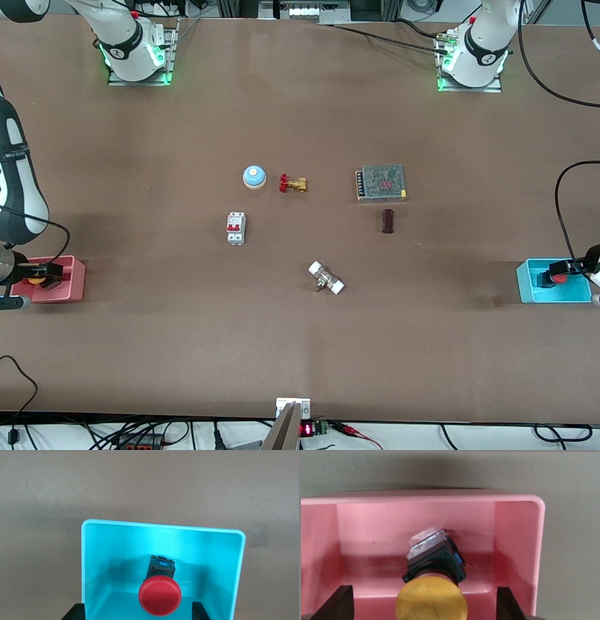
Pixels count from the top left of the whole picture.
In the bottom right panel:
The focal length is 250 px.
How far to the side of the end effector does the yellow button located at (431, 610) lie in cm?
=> 0.4cm to the right, roughly.
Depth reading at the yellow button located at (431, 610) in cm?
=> I'd estimate 12.9cm.
